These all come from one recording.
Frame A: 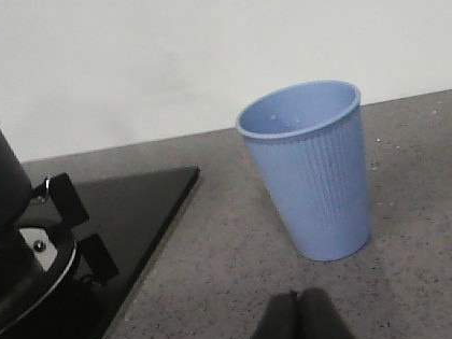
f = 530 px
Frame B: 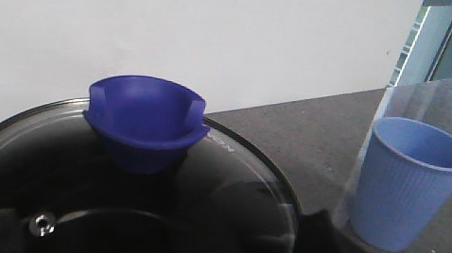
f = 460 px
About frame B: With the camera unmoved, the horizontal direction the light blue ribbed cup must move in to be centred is left.
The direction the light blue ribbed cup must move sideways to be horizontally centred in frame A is left.
